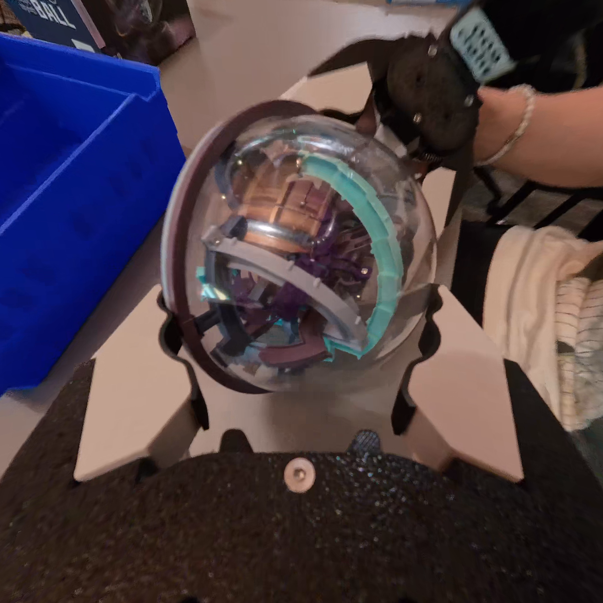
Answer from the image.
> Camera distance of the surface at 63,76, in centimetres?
25 centimetres
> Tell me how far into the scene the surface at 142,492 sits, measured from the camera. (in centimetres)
5 centimetres
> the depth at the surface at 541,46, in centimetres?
13 centimetres
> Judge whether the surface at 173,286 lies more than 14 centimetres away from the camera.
nope
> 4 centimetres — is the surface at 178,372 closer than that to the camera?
nope
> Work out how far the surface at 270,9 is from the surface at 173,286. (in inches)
25 inches
